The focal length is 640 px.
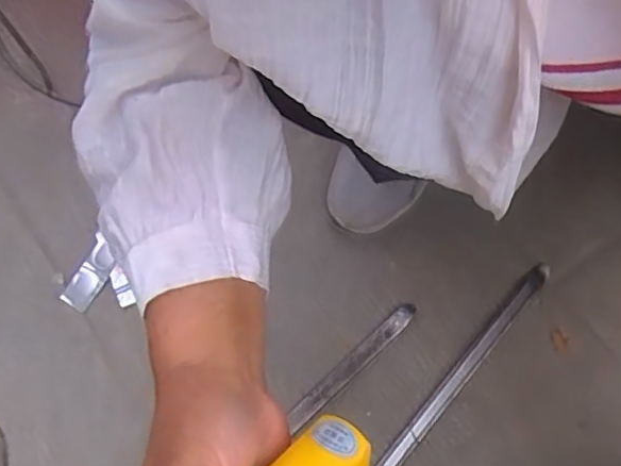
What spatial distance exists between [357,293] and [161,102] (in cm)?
35.9

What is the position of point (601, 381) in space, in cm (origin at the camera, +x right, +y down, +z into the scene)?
(28.4, 14.4, 58.9)

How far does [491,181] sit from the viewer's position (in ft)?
1.031

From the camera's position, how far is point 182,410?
27.4 cm

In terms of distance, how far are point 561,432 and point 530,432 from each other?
0.031 m

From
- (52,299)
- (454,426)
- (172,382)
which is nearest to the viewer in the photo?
(172,382)

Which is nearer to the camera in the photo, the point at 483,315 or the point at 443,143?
the point at 443,143

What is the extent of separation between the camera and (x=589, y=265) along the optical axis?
0.635m

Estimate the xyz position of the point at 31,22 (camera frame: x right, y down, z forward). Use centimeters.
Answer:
(-35.8, -26.7, 90.1)

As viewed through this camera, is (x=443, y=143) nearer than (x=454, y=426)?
Yes

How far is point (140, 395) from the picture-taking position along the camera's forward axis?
647mm

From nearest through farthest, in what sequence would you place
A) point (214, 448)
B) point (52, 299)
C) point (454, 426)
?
point (214, 448) < point (454, 426) < point (52, 299)

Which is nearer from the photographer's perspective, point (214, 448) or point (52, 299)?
point (214, 448)

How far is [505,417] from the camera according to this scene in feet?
1.903

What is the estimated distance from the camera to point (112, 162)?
13.60 inches

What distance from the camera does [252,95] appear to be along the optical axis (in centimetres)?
33.7

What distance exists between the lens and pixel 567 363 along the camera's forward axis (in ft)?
1.961

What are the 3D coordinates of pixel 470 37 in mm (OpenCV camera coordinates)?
(63, -75, 254)

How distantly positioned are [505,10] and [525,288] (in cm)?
43.3

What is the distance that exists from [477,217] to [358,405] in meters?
0.233

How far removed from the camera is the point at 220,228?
13.09 inches

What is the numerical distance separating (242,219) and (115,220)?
63mm

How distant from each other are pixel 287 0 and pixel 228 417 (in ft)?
0.536
